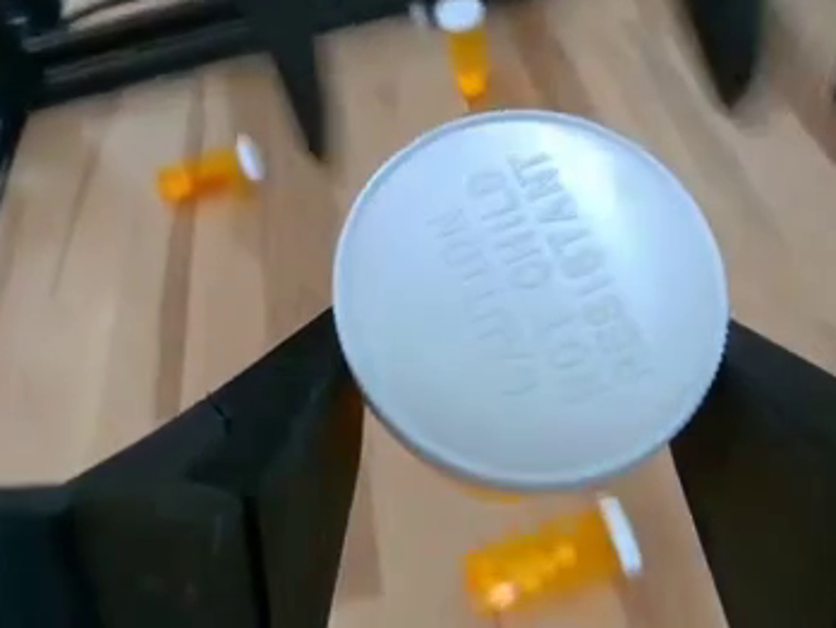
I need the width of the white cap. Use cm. 4.5 cm.
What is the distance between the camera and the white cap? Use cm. 8.9 cm.
